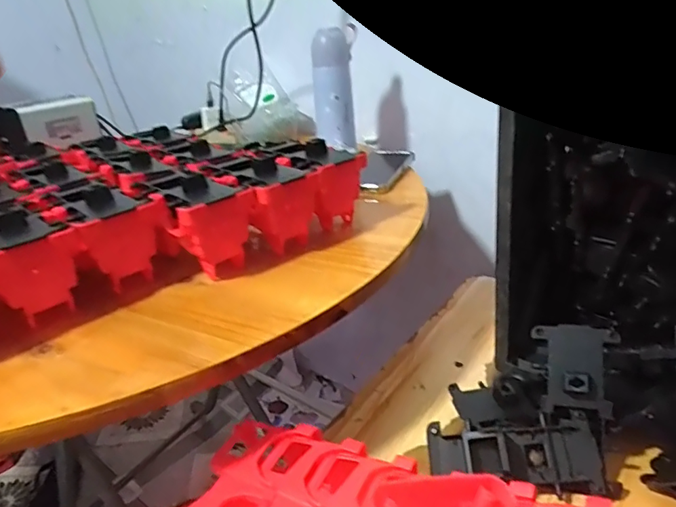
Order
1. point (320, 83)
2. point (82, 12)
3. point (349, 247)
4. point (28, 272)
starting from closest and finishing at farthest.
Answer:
1. point (28, 272)
2. point (349, 247)
3. point (320, 83)
4. point (82, 12)

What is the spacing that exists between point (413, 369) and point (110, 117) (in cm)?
148.9

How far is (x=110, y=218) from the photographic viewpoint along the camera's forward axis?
18.49 inches

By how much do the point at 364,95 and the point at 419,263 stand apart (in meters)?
0.362

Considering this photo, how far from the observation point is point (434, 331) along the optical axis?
0.707 metres

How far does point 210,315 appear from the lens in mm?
479

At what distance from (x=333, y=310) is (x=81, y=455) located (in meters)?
0.888

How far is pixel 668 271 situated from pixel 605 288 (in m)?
0.074

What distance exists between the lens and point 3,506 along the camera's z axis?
1.178m

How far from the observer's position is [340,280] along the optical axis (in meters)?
0.506

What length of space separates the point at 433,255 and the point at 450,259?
0.121ft

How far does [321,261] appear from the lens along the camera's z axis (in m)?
0.541

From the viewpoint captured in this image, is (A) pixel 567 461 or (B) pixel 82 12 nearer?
(A) pixel 567 461

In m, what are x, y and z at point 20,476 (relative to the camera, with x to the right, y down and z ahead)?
(-0.787, 0.552, 1.232)

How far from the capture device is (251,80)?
43.77 inches

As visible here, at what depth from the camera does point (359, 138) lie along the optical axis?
103.0 cm

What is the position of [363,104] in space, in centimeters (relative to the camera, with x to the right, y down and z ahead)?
(5.3, -30.5, 101.6)

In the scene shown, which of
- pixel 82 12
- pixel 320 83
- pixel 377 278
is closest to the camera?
pixel 377 278

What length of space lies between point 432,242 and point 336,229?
43.8cm

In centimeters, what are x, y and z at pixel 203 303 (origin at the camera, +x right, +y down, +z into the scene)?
(-13.0, 4.8, 48.0)

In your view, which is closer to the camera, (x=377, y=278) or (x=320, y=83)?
(x=377, y=278)

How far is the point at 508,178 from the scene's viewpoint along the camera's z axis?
516 millimetres

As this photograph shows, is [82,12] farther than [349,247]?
Yes
